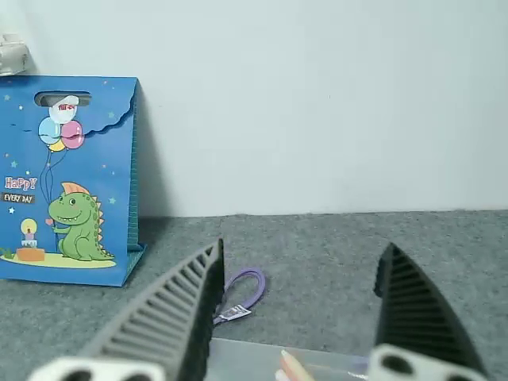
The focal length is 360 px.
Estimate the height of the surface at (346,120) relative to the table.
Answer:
~14.3 centimeters
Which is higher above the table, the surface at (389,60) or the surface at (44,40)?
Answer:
The surface at (44,40)
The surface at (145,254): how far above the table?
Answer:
~0.0 centimeters
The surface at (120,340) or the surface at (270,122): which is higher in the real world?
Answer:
The surface at (120,340)
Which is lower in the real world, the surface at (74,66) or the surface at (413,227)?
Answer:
The surface at (413,227)
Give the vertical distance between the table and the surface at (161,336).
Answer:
~26.5 centimeters
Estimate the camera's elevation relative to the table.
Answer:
~33.7 centimeters
